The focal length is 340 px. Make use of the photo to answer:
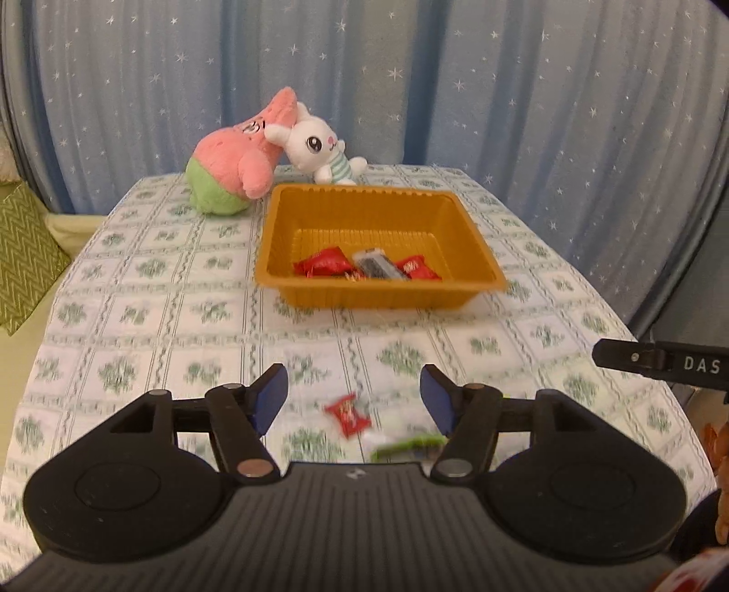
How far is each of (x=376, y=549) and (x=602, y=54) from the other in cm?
101.9

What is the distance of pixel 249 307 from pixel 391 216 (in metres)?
0.244

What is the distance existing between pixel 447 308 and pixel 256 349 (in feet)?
0.725

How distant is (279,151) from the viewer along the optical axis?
20.72 inches

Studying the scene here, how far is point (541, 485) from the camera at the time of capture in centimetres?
4.9

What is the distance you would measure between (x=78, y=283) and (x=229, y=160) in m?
0.288

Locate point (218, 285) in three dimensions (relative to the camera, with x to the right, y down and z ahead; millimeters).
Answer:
(-168, -4, 393)

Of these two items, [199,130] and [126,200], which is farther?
[199,130]

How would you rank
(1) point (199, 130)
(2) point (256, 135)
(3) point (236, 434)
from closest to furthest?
(3) point (236, 434) → (2) point (256, 135) → (1) point (199, 130)

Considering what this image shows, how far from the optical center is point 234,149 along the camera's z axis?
0.460 metres

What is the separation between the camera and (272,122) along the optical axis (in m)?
0.497

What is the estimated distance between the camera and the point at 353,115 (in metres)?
0.731

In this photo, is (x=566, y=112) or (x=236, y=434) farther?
(x=566, y=112)

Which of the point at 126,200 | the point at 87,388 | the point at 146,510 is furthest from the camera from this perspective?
the point at 126,200

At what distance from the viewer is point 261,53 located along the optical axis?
0.637 metres

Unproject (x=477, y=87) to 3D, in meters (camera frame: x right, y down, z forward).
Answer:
(0.295, -0.486, 0.679)

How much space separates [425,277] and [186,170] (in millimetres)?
404

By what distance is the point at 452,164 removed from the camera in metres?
0.825

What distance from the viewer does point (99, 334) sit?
1.016 ft

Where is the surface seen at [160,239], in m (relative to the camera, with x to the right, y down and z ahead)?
(-0.298, -0.075, 0.456)

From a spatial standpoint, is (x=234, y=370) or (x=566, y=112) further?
(x=566, y=112)

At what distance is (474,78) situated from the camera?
66.7cm

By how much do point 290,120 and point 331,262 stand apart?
0.286 m
